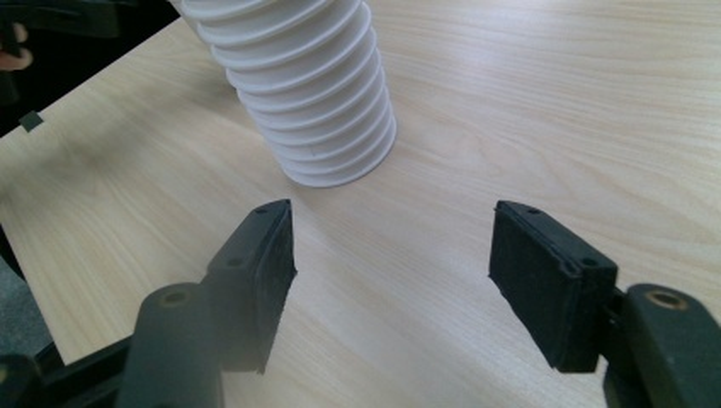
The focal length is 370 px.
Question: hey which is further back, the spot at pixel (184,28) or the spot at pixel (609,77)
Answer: the spot at pixel (184,28)

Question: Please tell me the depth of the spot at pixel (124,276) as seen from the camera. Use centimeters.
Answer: roughly 24.1 cm

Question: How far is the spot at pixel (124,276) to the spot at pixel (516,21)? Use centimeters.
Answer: roughly 34.6 cm

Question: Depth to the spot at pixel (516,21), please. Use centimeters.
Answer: roughly 29.7 cm

